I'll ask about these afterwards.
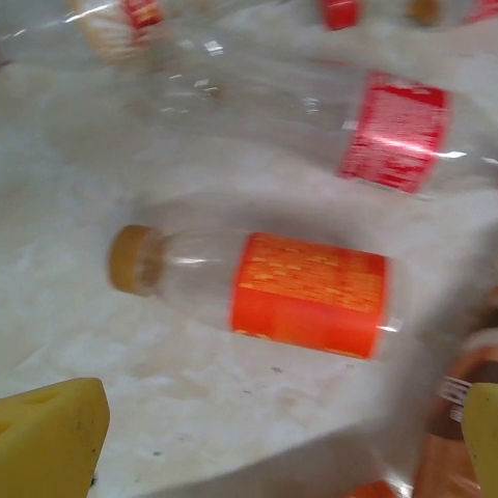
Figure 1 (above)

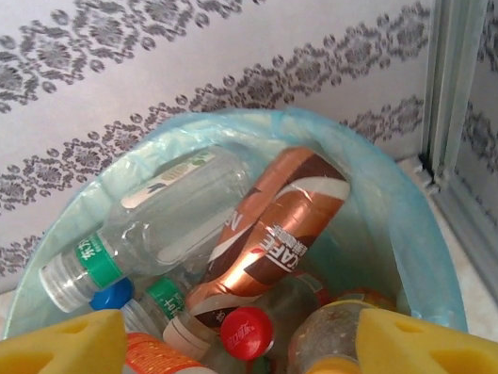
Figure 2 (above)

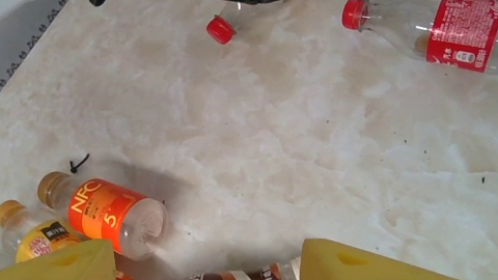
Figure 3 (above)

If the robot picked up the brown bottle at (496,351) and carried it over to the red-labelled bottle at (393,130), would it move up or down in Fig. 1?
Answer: up
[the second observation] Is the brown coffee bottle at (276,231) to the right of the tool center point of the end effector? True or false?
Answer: true
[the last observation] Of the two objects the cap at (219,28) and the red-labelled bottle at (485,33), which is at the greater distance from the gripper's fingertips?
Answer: the cap
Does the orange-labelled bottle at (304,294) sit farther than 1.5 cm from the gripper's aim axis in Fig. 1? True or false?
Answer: true
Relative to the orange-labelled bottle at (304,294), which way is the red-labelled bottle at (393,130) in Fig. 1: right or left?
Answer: right
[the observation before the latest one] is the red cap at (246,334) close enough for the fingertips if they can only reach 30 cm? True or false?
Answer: true
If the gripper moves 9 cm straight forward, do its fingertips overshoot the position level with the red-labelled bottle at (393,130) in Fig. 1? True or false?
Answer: false
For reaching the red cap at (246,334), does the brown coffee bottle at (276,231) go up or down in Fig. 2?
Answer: down
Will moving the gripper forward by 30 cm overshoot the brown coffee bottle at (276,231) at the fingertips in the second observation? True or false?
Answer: true
